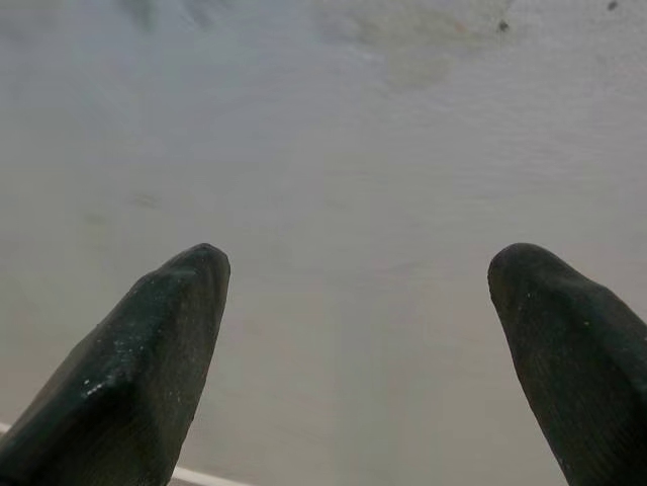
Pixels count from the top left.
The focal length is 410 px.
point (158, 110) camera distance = 328 millimetres
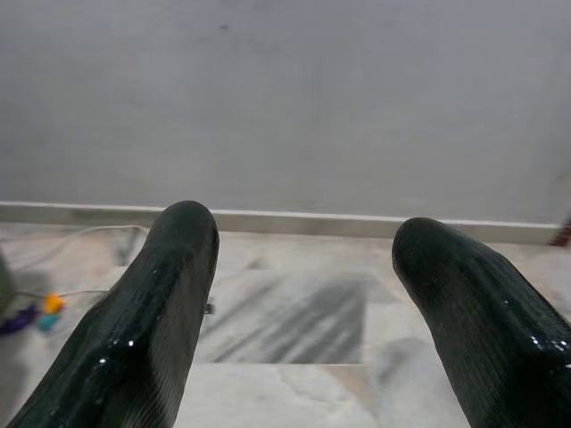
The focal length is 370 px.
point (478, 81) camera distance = 962 millimetres
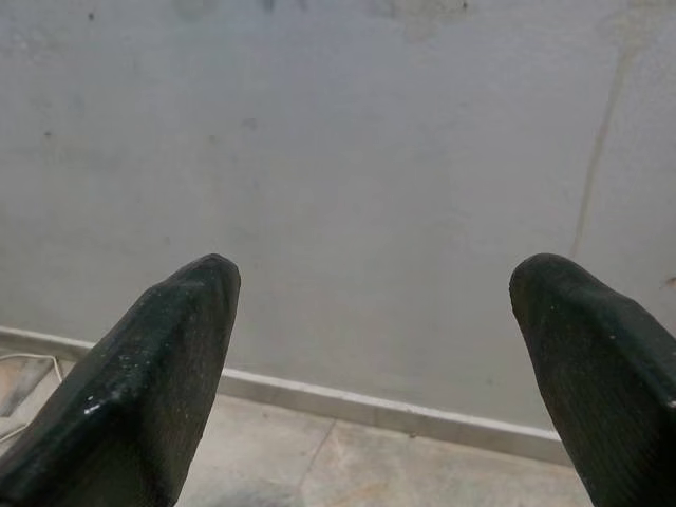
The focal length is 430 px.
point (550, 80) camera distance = 517 millimetres
